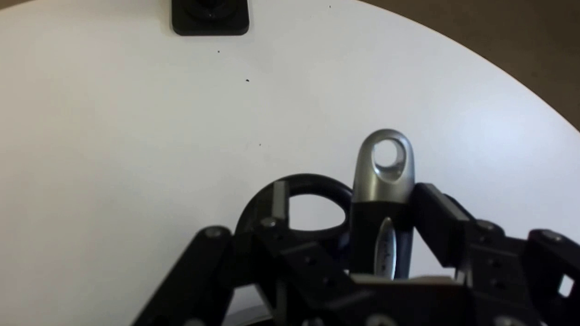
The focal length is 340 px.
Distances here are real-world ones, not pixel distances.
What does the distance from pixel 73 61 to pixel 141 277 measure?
0.697ft

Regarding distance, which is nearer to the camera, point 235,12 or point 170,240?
point 170,240

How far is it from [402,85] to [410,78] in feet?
0.046

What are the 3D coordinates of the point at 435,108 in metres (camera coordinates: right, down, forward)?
(0.154, -0.058, 0.363)

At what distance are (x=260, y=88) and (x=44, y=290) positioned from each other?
9.70 inches

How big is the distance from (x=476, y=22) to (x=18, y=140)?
170.3 centimetres

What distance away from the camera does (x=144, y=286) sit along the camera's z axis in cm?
26.7

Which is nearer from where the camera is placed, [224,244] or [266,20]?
[224,244]

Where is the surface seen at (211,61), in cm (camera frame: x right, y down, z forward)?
(-7.9, -10.2, 34.3)

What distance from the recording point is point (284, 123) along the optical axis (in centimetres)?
33.2

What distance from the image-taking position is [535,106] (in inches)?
15.02

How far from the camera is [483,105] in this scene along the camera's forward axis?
37.2 centimetres

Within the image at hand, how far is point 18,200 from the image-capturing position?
10.75 inches

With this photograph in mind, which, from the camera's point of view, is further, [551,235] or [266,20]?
[266,20]

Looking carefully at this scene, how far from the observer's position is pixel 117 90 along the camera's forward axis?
31.8 cm

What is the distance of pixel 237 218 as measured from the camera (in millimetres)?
295

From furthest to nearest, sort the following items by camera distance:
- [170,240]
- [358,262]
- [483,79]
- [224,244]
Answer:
[483,79]
[170,240]
[358,262]
[224,244]

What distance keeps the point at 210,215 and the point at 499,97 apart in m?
0.333

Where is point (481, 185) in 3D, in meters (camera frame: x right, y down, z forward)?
(0.191, 0.022, 0.340)

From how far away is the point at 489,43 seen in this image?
57.65 inches

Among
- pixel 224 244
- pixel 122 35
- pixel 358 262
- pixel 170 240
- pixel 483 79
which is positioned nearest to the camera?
pixel 224 244

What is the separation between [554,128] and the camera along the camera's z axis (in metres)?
0.376

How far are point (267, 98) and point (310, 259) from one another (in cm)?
25.9
